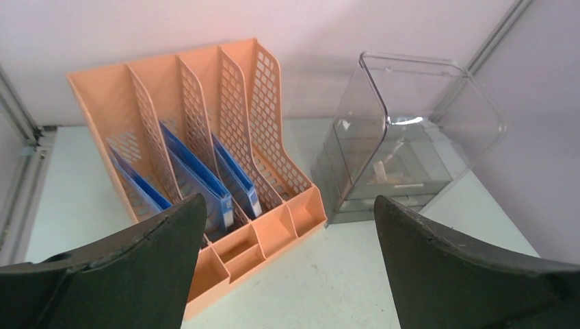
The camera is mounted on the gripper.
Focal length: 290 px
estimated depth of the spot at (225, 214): 50.5 centimetres.
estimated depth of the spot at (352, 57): 76.6 centimetres.
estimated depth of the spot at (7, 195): 56.4 centimetres.
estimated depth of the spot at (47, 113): 64.5 centimetres.
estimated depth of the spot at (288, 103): 82.5 centimetres.
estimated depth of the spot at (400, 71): 51.0 centimetres.
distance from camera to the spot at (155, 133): 46.5 centimetres.
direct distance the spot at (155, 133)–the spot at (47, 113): 37.7 centimetres.
